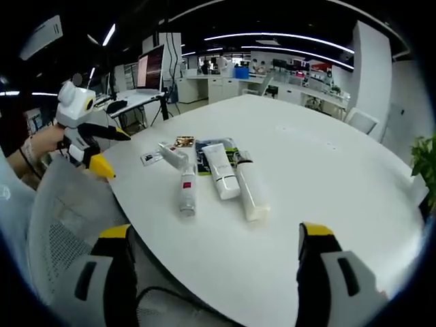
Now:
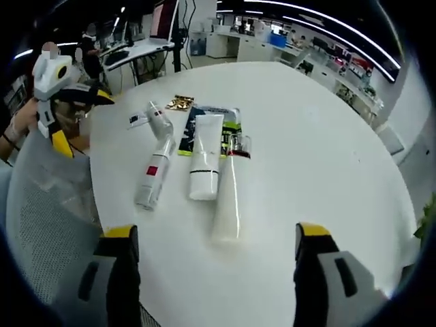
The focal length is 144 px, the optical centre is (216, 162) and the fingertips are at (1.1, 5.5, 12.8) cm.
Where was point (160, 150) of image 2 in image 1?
[186, 172]
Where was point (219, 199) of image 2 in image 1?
[243, 193]
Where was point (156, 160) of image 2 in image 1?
[187, 178]
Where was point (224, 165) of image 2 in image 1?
[237, 172]
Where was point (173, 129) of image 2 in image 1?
[188, 159]
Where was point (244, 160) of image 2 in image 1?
[250, 164]
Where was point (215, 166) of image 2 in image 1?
[232, 173]
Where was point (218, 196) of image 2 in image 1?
[241, 191]
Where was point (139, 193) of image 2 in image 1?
[182, 201]
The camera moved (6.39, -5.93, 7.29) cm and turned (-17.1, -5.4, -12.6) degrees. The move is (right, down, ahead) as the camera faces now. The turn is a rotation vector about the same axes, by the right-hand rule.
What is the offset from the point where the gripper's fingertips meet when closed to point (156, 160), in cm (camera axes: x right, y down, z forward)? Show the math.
Match in image 1: (187, 178)
Lens distortion: too large to triangulate
Depth by eye ≈ 20.4 cm
Right of the camera ≈ -9.1 cm
Down from the camera ≈ -0.3 cm
From the fingertips = (right, down, depth) − fingertips = (-9.1, -0.3, 20.4) − (1.1, 5.5, 12.8) = (-10.2, -5.8, 7.6) cm
Would the fingertips close on that exact spot? no
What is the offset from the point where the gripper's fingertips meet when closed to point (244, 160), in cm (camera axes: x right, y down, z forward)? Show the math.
Match in image 1: (250, 164)
Lens distortion: small
Corrected for the turn = (250, 164) rotated by (17.1, 5.4, 12.6) degrees = (270, 129)
Disparity in y = 129 − 160 = -31 px
Pixels from centre = 129 − 162 = -33 px
Depth = (focal length × move down − pixels from centre × move ahead) / disparity = (144 × (-5.93) − (-33) × 7.29) / (-31) = (-853.92 − (-240.57)) / (-31) = -613.35 / (-31) = 19.8 cm
Right of the camera = (x − centre x) × depth / focal length = (244 − 216) × 19.8 / 144 = 3.8 cm
Down from the camera = (y − centre y) × depth / focal length = (160 − 162) × 19.8 / 144 = -0.3 cm
From the fingertips = (right, down, depth) − fingertips = (3.8, -0.3, 19.8) − (1.1, 5.5, 12.8) = (2.7, -5.8, 7.0) cm
Would the fingertips close on that exact spot? no
